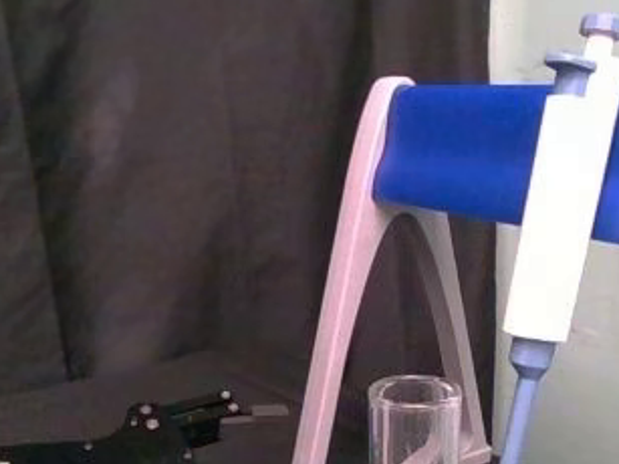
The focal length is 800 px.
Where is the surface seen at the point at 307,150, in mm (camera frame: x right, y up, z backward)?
(-1, 81, -825)

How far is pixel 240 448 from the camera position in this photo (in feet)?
1.98

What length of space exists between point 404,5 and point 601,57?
52.4cm

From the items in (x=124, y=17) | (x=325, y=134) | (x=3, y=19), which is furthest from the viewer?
(x=325, y=134)

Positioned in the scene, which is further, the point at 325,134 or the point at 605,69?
the point at 325,134

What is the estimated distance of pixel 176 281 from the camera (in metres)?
0.79

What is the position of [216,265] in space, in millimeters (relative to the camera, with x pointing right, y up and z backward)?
(-92, -35, -806)

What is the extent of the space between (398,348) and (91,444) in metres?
0.64

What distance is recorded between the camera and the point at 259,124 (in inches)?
31.53

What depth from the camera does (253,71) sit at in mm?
789

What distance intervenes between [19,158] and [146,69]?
13.8cm

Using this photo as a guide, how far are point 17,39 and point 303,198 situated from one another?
0.993 feet

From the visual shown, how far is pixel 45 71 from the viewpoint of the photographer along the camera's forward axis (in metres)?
0.70

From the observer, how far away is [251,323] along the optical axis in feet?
2.73

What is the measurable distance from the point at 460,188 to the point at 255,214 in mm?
416

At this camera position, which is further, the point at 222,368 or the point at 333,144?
the point at 333,144

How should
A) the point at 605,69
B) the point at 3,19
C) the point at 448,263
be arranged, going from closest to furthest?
the point at 605,69
the point at 448,263
the point at 3,19

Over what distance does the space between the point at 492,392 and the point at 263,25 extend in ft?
1.71

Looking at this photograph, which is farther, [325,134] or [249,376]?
[325,134]

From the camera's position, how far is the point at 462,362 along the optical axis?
0.56m

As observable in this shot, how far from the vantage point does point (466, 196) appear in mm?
413

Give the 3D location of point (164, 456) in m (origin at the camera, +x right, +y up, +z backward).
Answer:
(-0.063, -0.098, -0.341)

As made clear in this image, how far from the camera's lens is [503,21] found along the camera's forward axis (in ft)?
2.86
